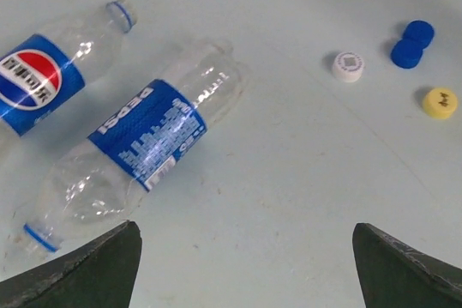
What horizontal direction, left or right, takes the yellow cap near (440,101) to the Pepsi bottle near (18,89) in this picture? Left
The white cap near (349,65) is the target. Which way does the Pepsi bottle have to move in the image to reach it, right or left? Right
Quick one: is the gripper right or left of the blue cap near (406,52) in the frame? Left
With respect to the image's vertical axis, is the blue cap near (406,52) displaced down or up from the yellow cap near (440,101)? Up
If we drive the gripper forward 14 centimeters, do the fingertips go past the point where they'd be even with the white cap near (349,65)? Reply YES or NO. NO
